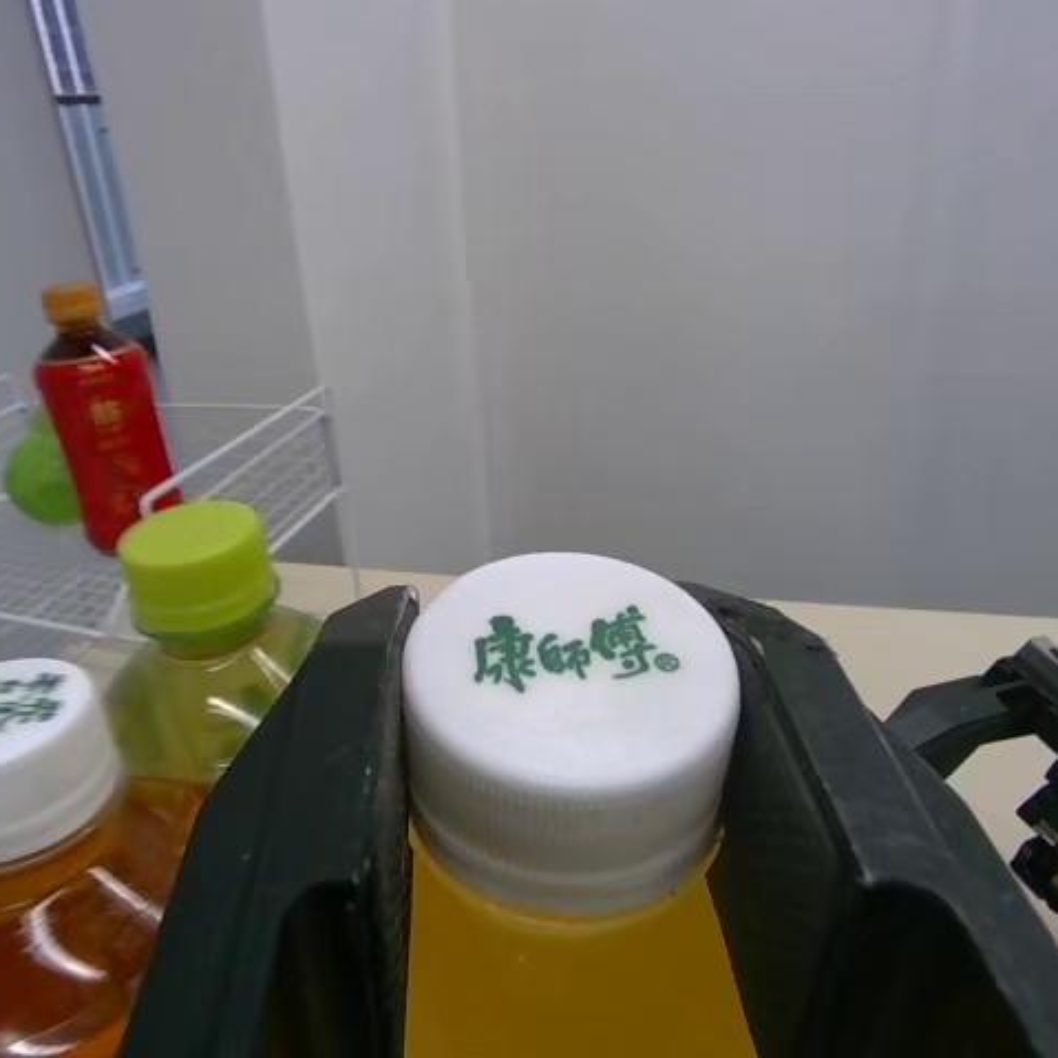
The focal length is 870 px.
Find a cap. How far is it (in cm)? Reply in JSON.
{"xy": [570, 683], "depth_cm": 7.7}
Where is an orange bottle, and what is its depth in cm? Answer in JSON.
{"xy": [12, 948], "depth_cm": 13.9}
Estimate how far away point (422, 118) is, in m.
0.861
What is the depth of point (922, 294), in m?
0.823
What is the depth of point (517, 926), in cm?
8.0
